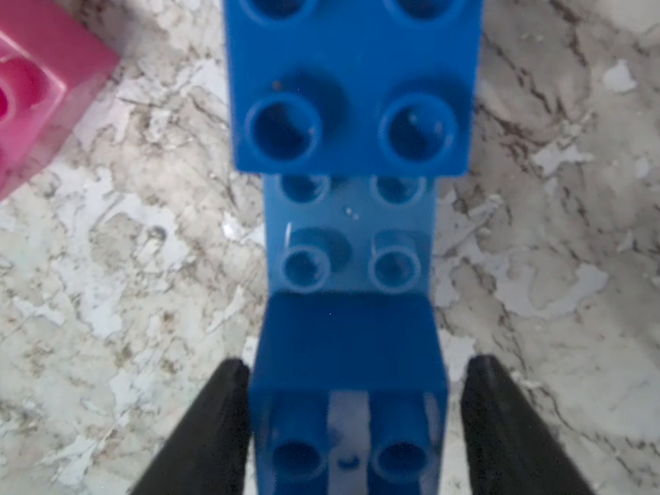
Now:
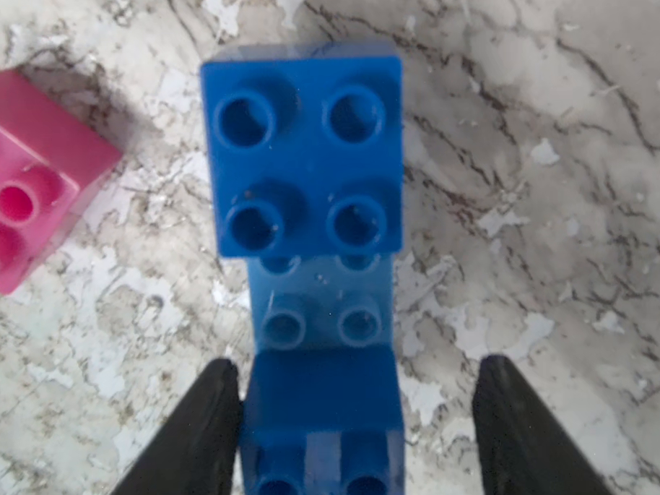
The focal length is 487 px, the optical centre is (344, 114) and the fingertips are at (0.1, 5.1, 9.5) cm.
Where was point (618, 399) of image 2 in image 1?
out of view
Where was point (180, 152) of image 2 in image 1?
[188, 58]
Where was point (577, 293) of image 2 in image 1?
[638, 243]
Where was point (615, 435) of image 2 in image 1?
out of view
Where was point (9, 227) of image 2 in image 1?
out of view
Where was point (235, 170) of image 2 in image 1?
[262, 52]
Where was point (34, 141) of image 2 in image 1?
[11, 28]
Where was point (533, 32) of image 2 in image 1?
out of view
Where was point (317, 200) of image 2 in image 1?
[367, 98]
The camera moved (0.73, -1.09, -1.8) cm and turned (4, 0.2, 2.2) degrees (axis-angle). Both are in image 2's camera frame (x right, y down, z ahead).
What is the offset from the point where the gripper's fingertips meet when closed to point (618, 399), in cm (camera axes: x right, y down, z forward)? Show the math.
Same point in image 1: out of view, so can't triangulate
Estimated depth ≈ 13.7 cm
Right of the camera ≈ 7.7 cm
Down from the camera ≈ 7.5 cm
From the fingertips = (right, down, depth) - fingertips = (7.7, 7.5, 13.7) - (0.1, 5.1, 9.5) = (7.6, 2.4, 4.2) cm
Between the fingers? no
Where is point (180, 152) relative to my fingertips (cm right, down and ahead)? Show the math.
Same point in image 1: (188, 58)
Lens distortion: small, but non-square pixels can throw off triangulation
Estimated depth ≈ 11.8 cm
Right of the camera = (x - centre x) * depth / focal length = (180 - 344) * 11.8 / 487 = -4.0 cm
Down from the camera = (y - centre y) * depth / focal length = (152 - 114) * 11.8 / 487 = 0.9 cm
From the fingertips = (right, down, depth) - fingertips = (-4.0, 0.9, 11.8) - (0.1, 5.1, 9.5) = (-4.1, -4.2, 2.3) cm
Between the fingers? no
